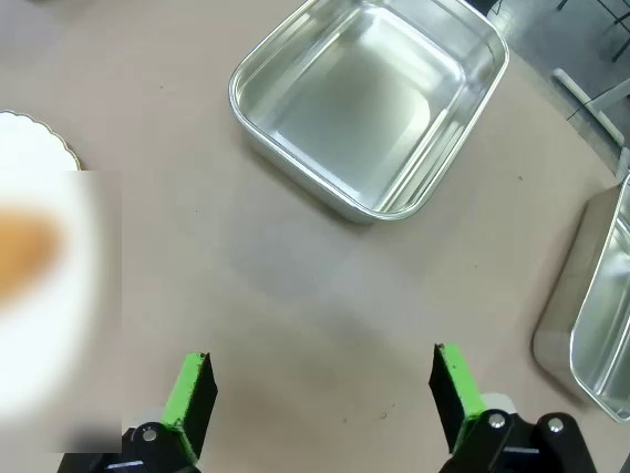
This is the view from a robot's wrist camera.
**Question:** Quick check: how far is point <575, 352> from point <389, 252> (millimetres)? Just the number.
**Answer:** 192

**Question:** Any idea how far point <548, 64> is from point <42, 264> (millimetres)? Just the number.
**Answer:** 1910

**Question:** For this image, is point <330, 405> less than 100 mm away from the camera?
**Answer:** No.

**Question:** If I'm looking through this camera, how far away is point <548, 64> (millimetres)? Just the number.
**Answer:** 1459

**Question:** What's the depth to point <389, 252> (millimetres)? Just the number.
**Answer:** 262

